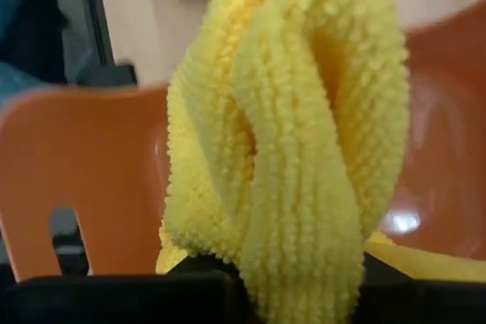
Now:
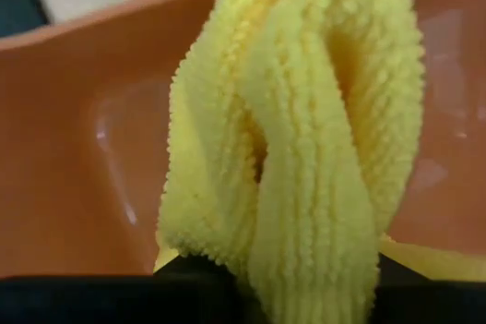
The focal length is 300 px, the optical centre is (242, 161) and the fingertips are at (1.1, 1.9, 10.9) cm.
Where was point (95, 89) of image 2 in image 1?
[152, 120]
